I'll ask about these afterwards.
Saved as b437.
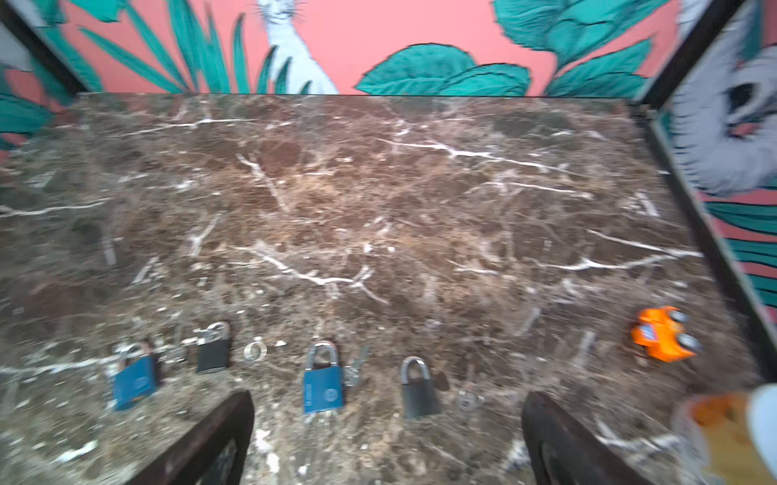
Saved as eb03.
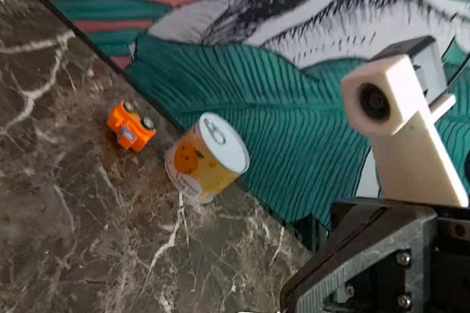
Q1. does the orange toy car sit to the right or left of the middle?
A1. left

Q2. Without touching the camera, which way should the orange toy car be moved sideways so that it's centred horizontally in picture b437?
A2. left

